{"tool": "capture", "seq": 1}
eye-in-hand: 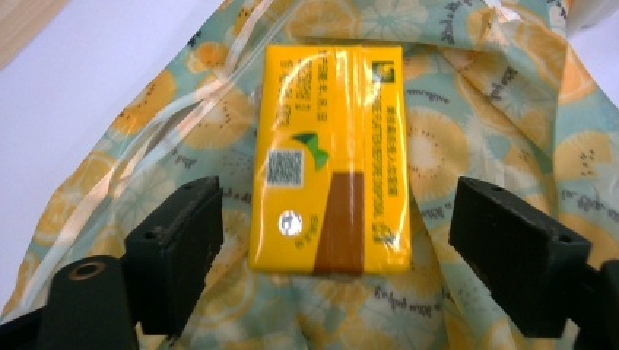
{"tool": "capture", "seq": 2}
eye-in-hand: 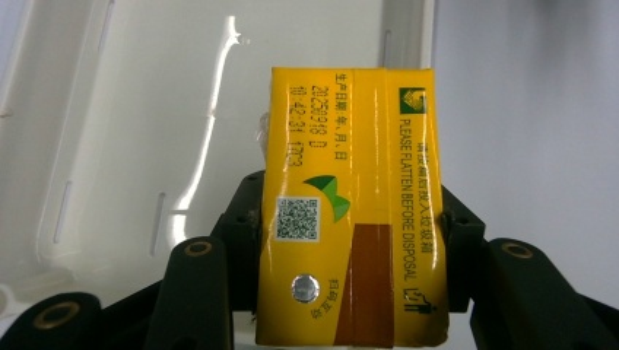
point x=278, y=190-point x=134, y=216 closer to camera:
point x=278, y=190
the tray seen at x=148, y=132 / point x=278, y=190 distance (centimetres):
14.5
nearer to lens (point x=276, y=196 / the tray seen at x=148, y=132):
point x=276, y=196
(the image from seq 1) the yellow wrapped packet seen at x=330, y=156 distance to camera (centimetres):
8.4
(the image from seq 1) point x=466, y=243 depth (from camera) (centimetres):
9.2
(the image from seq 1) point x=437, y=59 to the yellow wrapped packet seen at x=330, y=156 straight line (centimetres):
12.7
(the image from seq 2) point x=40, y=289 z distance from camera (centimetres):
15.4
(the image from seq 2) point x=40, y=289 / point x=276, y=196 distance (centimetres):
15.6
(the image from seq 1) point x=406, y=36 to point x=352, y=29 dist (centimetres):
3.2
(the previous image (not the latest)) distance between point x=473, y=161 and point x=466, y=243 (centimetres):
6.9
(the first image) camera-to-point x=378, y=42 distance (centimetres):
18.5
